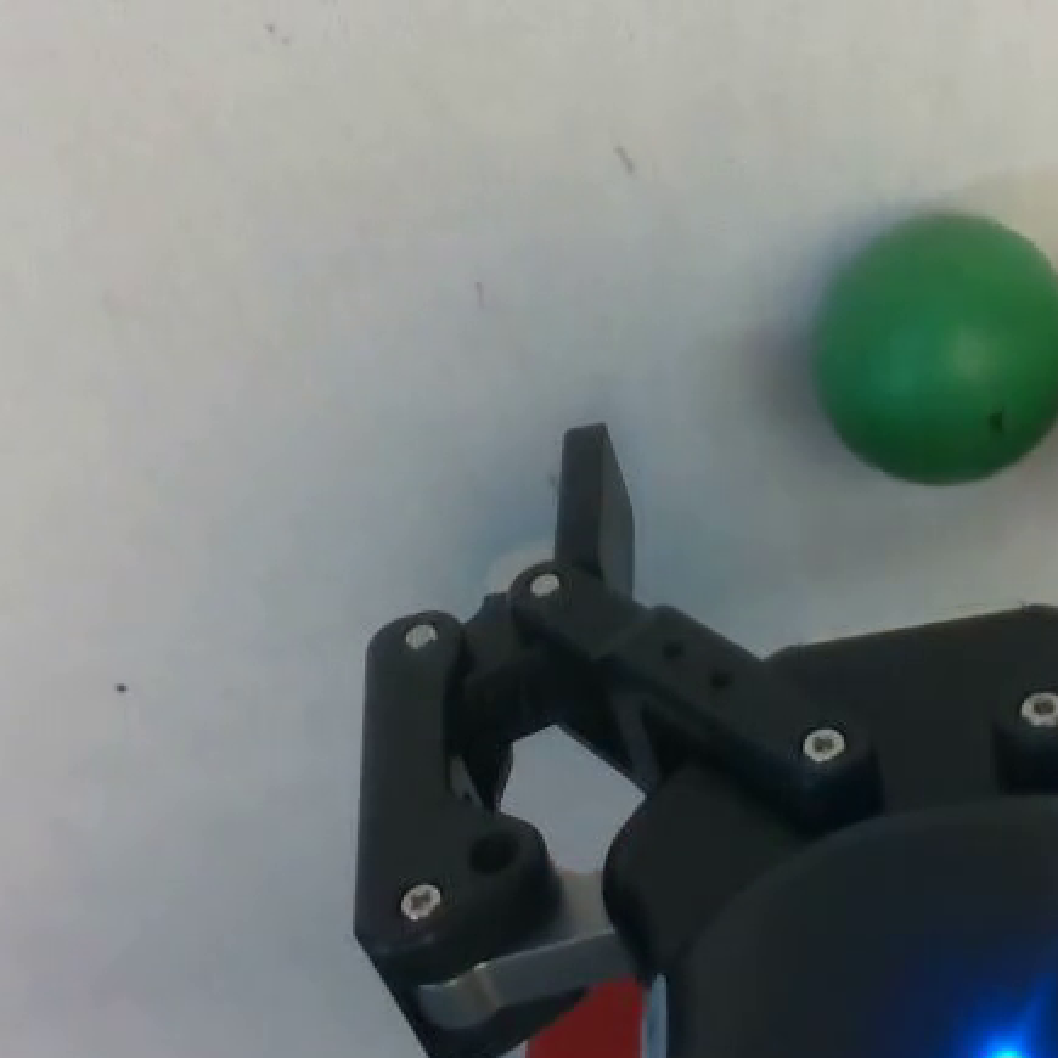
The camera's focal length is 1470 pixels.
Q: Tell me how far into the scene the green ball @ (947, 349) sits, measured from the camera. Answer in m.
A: approximately 0.227 m
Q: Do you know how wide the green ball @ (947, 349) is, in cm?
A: approximately 4.2 cm
